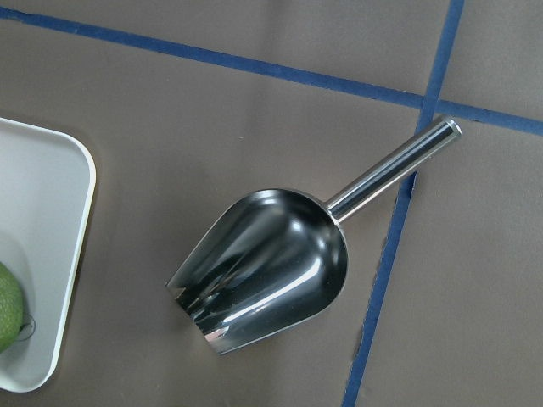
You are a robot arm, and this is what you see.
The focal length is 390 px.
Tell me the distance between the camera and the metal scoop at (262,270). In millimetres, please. 290mm
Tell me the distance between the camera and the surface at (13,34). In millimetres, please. 327mm
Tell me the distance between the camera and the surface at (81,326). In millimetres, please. 335mm
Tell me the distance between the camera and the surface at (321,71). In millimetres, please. 303mm
